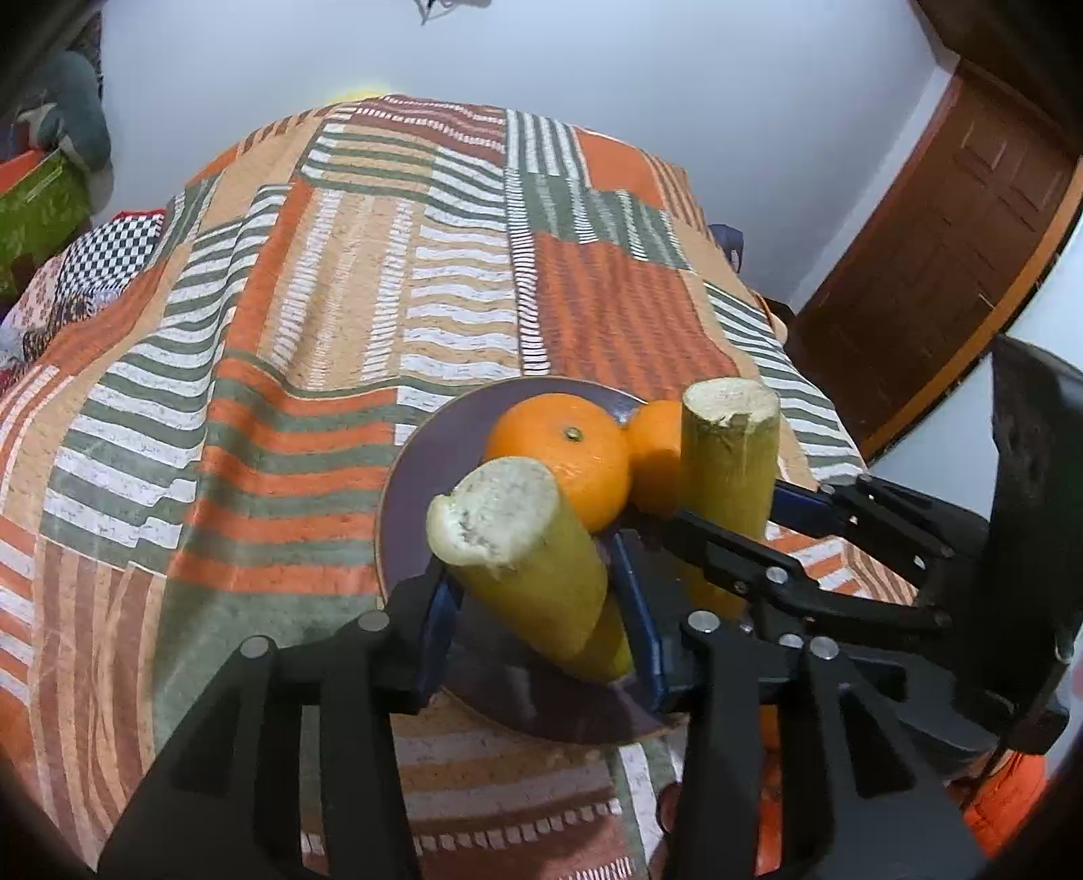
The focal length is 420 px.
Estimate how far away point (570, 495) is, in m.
0.16
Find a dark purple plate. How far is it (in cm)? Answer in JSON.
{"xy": [494, 673], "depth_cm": 14.0}
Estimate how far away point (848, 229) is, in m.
1.47
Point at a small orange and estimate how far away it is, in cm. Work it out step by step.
Location: (566, 432)
Opposite edges: (507, 411), (628, 491)
Apparent size = √((628 - 507)² + (491 - 411)²) = 145 px
Physical size ≈ 6.0 cm
Depth = focal length × physical size / apparent size = 420 × 6.0 / 145 = 17.4 cm
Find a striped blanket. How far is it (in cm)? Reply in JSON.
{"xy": [201, 444], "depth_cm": 14.8}
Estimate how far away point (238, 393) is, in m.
0.16
